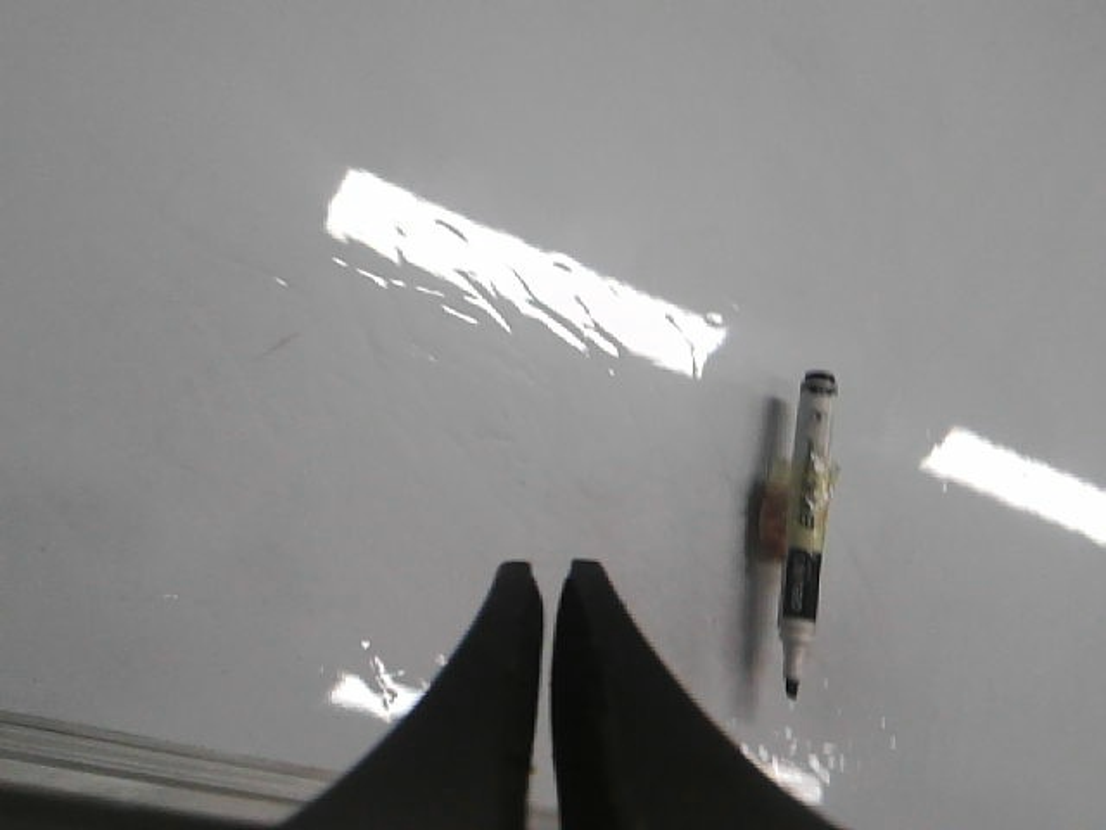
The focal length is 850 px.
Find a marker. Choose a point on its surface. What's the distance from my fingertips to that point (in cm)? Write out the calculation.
Where the fingertips would meet: pixel (551, 622), depth ≈ 11.6 cm
Marker: pixel (813, 471), depth ≈ 35.0 cm
Ahead = object depth - fingertip depth = 35.0 - 11.6 = 23.4 cm
Right of the fingertips ≈ 10.6 cm
Down from the fingertips ≈ 0.4 cm
Straight-line distance = √(ahead² + right² + down²) = √(23.4² + 10.6² + 0.4²) = 25.7 cm
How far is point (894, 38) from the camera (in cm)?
46.5
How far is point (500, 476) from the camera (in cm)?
31.5
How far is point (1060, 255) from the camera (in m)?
0.493
